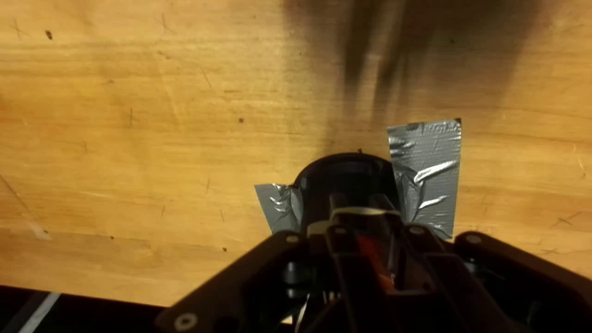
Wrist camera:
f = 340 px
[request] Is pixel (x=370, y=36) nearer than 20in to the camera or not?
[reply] yes
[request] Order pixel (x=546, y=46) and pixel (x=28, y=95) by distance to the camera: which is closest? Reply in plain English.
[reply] Of the two, pixel (x=546, y=46) and pixel (x=28, y=95), the one nearest the camera is pixel (x=546, y=46).
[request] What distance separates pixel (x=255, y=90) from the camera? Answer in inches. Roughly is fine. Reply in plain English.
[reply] Pixel (x=255, y=90) sits 9in from the camera.
